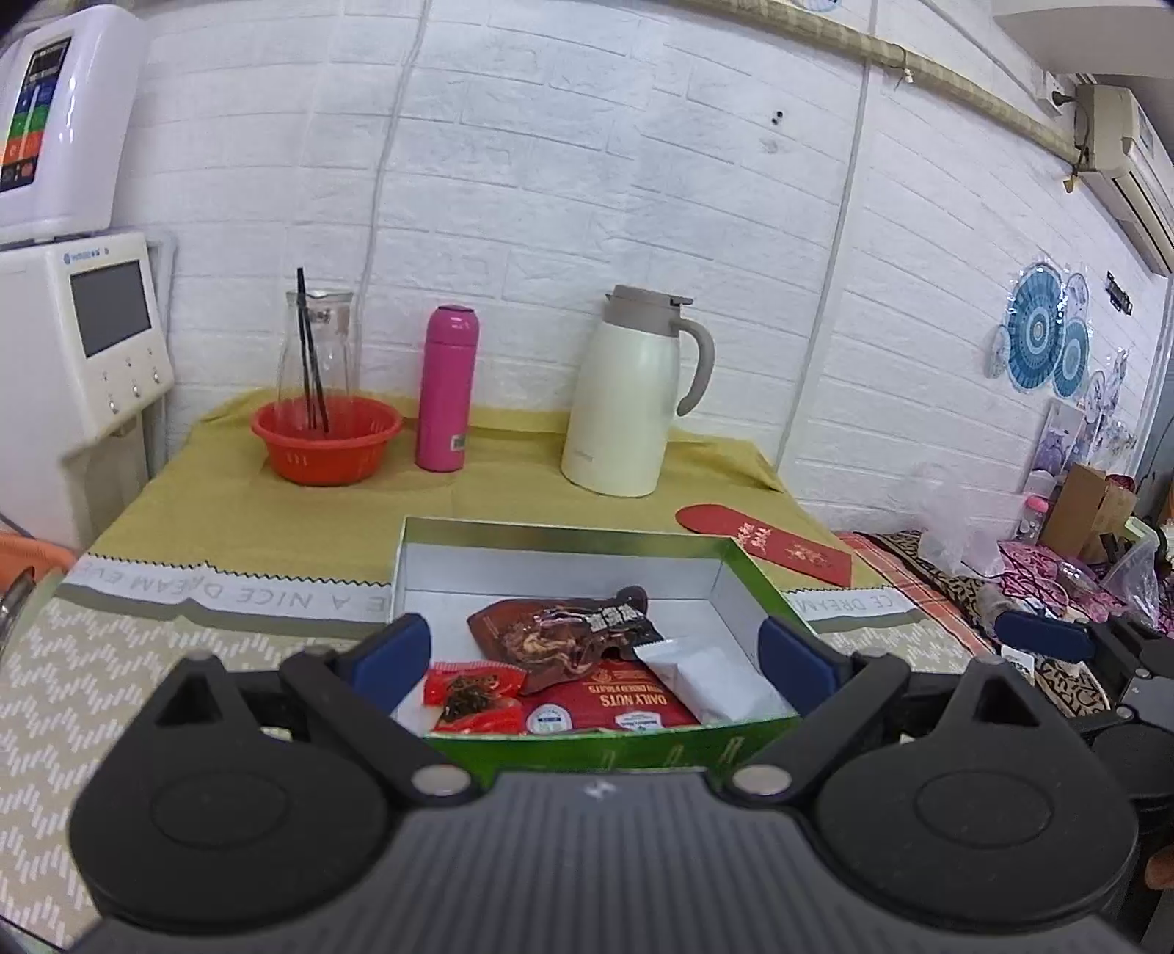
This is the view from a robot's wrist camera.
### The pink flask: how wide (centimeters)? Number only.
6.1

### For the log: distance between the pink flask at pixel (450,349) and the cream thermos jug at pixel (625,405) (centimeters)? Number only.
22.0

### If you measured straight from the green box at pixel (454,568) to the red snack packet at pixel (621,697) with a ruler, what would you get (centimeters)? Number only.
16.8

### Need to know the nearer one: the red snack packet at pixel (621,697) or the pink flask.
red snack packet

